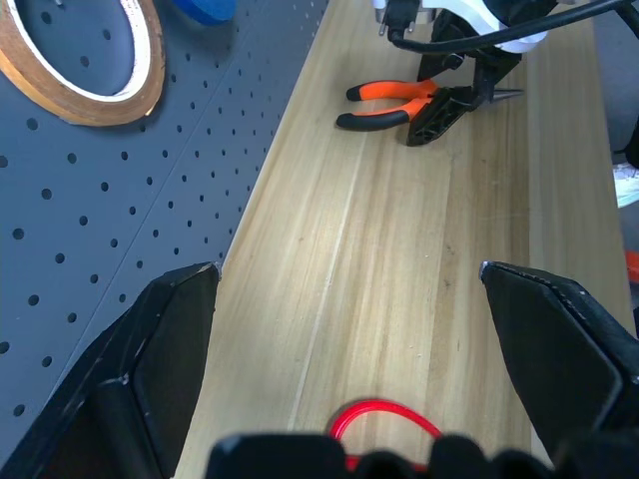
Of the two, point (535, 245) and point (497, 97), the farther is point (497, 97).
As for point (615, 269) and point (59, 276), the farther away is point (615, 269).
Point (359, 232) is at a depth of 12 inches.
Between point (59, 276) and point (359, 232), the distance is 8 inches.
From the lens, point (339, 268) is about 12 inches away.
